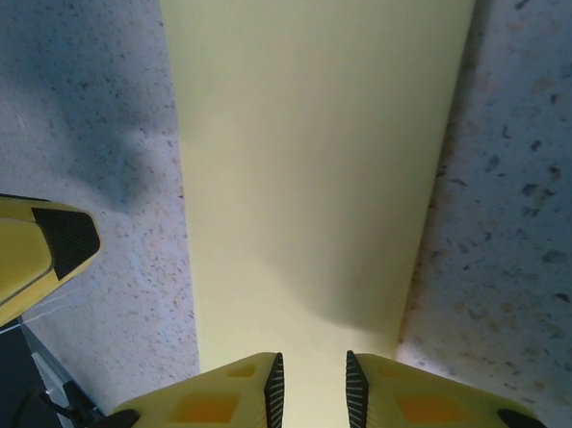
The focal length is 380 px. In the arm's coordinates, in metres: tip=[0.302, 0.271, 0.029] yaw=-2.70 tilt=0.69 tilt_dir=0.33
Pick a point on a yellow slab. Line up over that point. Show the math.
Yellow slab: pixel (313, 99)
Where the gripper would land: (361, 330)
Gap right in the picture ≈ -0.015 m
Gap up in the picture ≈ 0.061 m
Picture right, in the arm's axes = (cos(yaw), sin(yaw)) = (cos(-2.70), sin(-2.70)) = (-0.904, -0.427)
Picture up, in the arm's axes = (-sin(yaw), cos(yaw)) = (0.427, -0.904)
Move = gap right × picture right + gap up × picture up = -0.015 × (-0.904, -0.427) + 0.061 × (0.427, -0.904) = (0.040, -0.049) m
Target = tip + move = (0.302, 0.271) + (0.040, -0.049) = (0.342, 0.222) m
Distance to move = √(0.040² + (-0.049)²) = 0.063 m
Lined up before the move (within 0.02 m)? 0.063 ≥ 0.02, so no
